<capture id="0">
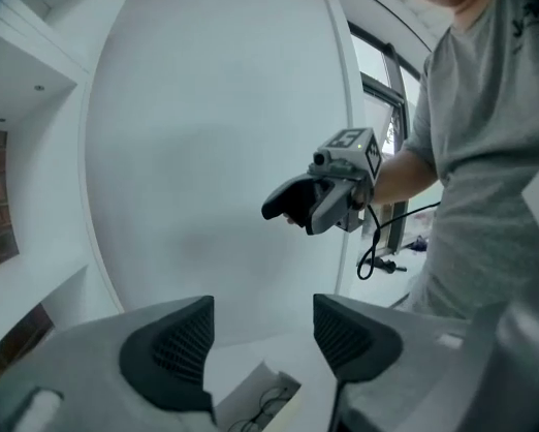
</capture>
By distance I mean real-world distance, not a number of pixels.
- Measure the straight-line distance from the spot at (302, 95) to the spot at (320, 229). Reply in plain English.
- It's about 60 centimeters.
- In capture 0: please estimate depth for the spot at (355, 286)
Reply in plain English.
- Roughly 98 centimeters.
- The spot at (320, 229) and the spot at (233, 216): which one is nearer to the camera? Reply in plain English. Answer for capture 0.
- The spot at (320, 229), by the look of it.
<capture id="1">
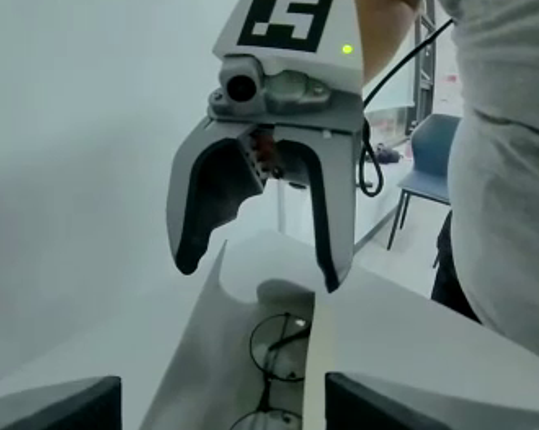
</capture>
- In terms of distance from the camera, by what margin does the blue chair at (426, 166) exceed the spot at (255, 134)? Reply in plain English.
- The gap is 133 centimeters.
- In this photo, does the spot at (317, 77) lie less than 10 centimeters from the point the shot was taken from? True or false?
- False.
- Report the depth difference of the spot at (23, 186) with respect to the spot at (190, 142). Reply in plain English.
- 14 centimeters farther.
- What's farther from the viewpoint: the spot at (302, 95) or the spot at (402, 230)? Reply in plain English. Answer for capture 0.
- Probably the spot at (402, 230).
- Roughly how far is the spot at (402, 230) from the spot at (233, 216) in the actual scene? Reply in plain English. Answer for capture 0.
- My estimate is 162 centimeters.
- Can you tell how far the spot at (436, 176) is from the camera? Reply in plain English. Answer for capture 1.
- Estimated at 146 centimeters.
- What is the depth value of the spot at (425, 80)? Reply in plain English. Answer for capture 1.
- Close to 267 centimeters.
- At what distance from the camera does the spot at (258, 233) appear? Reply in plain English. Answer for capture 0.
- Close to 57 centimeters.
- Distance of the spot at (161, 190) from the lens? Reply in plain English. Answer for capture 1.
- 52 centimeters, roughly.
